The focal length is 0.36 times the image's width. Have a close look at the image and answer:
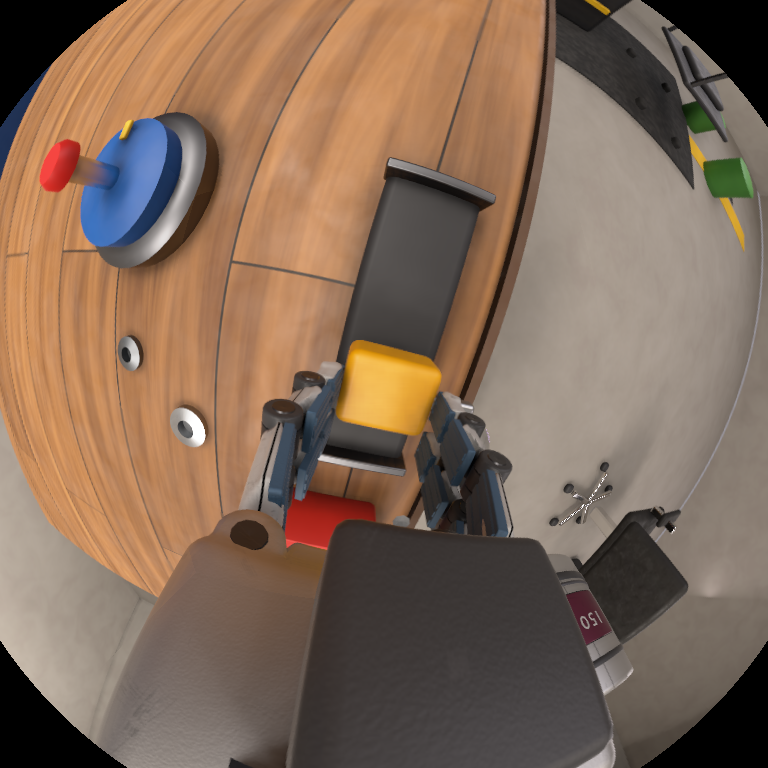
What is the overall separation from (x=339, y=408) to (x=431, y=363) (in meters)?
0.060

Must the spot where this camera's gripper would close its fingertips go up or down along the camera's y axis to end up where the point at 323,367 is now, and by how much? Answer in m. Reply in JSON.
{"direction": "up", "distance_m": 0.033}

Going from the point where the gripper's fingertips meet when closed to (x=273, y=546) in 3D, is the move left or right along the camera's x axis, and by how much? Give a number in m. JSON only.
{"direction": "left", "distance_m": 0.020}

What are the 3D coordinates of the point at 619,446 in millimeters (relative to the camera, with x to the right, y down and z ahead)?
(1644, 436, 1420)

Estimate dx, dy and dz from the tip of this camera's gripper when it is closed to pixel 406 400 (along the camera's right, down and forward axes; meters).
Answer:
(0.014, -0.015, 0.008)

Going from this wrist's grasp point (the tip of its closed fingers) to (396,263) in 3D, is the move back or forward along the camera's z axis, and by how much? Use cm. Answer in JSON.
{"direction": "forward", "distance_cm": 2.3}

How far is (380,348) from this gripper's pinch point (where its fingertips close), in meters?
0.048

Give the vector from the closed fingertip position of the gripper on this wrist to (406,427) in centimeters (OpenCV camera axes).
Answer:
(1.5, 0.1, 1.4)

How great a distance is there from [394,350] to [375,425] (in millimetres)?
46

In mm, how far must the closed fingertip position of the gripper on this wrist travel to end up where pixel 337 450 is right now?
77

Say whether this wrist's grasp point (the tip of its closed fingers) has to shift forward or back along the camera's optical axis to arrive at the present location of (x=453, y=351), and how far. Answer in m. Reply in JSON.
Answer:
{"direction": "forward", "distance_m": 0.076}

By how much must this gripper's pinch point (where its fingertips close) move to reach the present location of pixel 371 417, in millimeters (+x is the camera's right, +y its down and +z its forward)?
(-6, -5, 10)

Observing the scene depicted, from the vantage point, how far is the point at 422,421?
0.532 feet

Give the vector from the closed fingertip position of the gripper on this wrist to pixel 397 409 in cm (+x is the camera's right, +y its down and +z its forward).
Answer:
(0.9, -1.0, 1.0)

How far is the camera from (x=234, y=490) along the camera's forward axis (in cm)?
26.2

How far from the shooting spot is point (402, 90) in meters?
0.139

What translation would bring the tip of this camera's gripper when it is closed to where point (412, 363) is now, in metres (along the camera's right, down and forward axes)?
(0.017, -0.036, 0.004)

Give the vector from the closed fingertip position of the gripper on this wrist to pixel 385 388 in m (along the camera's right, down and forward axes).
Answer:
(0.002, -0.022, 0.005)

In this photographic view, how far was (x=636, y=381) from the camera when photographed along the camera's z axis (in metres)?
1.247

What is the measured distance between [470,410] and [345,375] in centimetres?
7.9
